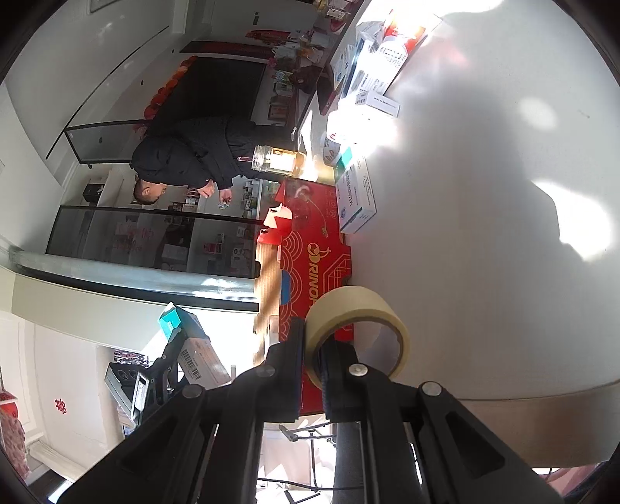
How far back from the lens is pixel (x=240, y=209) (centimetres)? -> ~177cm
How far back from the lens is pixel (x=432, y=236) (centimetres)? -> ~17cm
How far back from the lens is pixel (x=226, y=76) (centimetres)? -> ~232cm
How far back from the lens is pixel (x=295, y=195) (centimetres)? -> ~30cm
